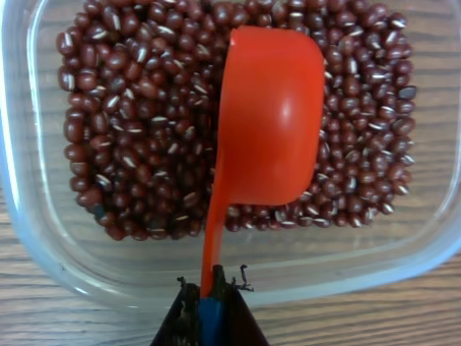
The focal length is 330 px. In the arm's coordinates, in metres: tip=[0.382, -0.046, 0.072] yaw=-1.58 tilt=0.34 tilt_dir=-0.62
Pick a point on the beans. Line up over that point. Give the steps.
Beans: pixel (130, 121)
Going straight down, the gripper lands at: (192, 233)
Gap right in the image: about -0.027 m
Gap up in the image: about 0.052 m
Image right, in the arm's axes = (cos(yaw), sin(yaw)) = (cos(-1.58), sin(-1.58)) = (-0.009, -1.000)
Image up, in the arm's axes = (-sin(yaw), cos(yaw)) = (1.000, -0.009)
Move = gap right * image right + gap up * image up = -0.027 * (-0.009, -1.000) + 0.052 * (1.000, -0.009) = (0.052, 0.027) m
New position = tip + move = (0.382, -0.046) + (0.052, 0.027) = (0.434, -0.019) m
Length of the move = sqrt(0.052^2 + 0.027^2) = 0.059 m
Lined up already (within 0.02 m)? 0.059 >= 0.02, so no
